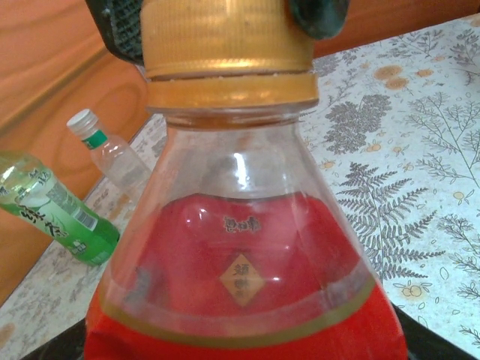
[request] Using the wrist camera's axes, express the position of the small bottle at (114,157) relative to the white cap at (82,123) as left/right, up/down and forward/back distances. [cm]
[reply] right by 3.0, down by 4.5, forward by 3.4
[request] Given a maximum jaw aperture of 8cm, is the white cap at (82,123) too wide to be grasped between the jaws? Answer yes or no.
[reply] no
